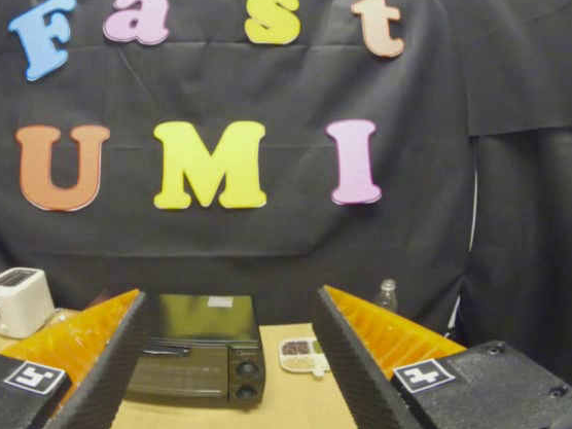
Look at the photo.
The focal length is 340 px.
Input: Depth comparison between the oven near x=197, y=361 and pixel x=455, y=148: which is farther?
Output: Pixel x=455, y=148.
Input: How far does the camera sit from pixel x=430, y=36 in inches?
Output: 40.4 inches.
Input: Camera-to-pixel x=165, y=263 range in inches?
Output: 37.9 inches.
Input: how far apart the oven near x=197, y=361 and pixel x=445, y=10
Report lengths in inches.
Output: 62.2 inches.
